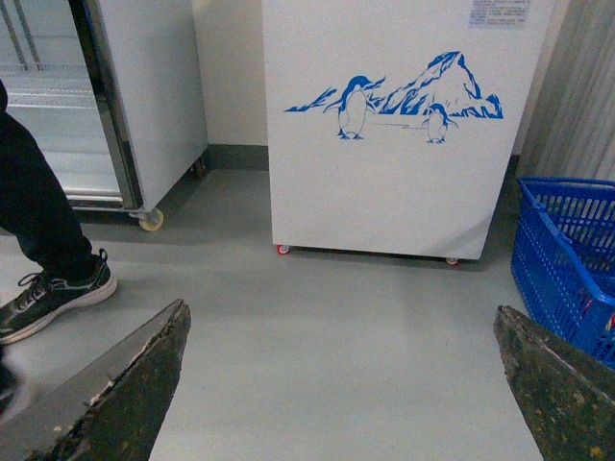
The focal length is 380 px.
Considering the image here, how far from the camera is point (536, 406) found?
0.083m

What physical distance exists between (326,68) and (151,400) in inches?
31.27

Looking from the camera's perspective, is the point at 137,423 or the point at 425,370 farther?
the point at 425,370

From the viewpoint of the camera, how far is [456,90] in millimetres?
760

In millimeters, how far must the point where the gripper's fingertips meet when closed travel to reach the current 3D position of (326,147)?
800

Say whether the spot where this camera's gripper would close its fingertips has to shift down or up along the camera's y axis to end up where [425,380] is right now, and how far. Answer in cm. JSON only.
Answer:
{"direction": "down", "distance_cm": 25.1}

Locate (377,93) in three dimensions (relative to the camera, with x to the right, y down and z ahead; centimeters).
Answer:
(14.4, -29.4, 78.7)

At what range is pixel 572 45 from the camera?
1.038 m

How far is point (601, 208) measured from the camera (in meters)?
0.891

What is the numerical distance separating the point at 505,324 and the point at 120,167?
1011 mm

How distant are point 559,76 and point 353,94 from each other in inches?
27.15

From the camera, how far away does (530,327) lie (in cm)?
8.7

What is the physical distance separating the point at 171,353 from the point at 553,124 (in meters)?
1.282

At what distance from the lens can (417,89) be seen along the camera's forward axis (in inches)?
30.37

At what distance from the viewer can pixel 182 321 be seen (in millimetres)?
94

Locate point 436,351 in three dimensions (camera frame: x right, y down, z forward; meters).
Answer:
(0.263, 0.235, 0.777)

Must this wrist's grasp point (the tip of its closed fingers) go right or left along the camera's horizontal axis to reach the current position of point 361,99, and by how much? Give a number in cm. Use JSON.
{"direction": "right", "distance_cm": 10.5}

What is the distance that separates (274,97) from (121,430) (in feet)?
2.707

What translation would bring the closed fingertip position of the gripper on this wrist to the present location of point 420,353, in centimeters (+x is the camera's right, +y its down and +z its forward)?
(21.9, 21.6, 66.9)

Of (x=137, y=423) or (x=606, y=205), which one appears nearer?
(x=137, y=423)

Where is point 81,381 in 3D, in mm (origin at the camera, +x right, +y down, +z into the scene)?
(-40, 26, 67)

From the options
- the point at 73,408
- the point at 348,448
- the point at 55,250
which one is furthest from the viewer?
the point at 55,250

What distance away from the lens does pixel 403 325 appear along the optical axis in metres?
0.831

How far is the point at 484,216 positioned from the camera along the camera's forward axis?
90.5cm

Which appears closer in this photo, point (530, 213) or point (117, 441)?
point (117, 441)

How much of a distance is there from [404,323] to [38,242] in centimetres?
79.8

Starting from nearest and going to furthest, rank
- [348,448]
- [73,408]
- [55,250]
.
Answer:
[73,408] < [348,448] < [55,250]
